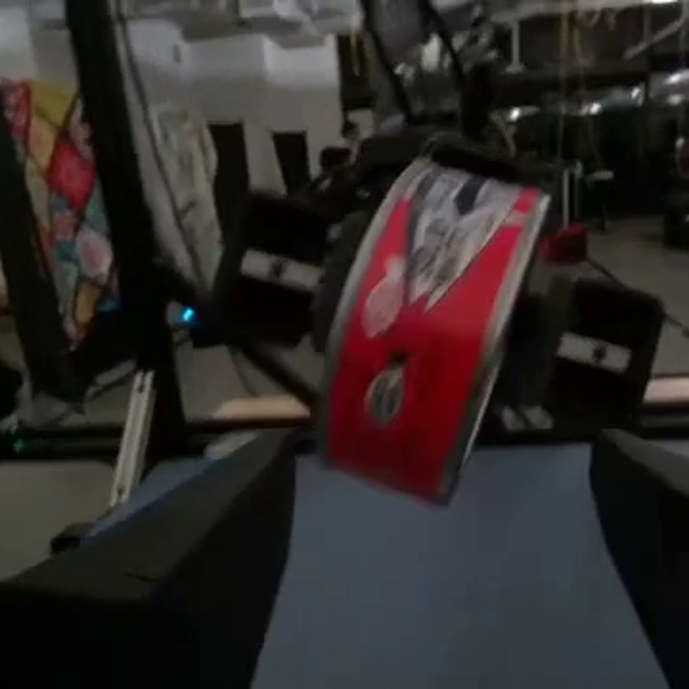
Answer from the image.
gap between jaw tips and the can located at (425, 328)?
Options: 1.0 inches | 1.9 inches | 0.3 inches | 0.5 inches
1.0 inches

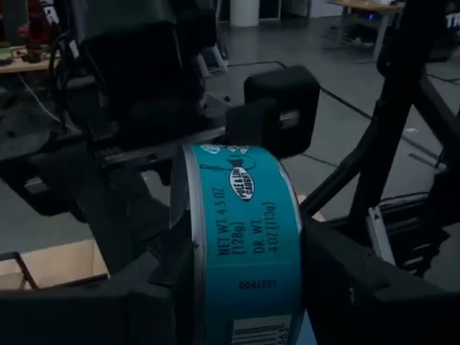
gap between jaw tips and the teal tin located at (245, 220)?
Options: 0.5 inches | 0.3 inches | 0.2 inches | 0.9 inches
0.9 inches

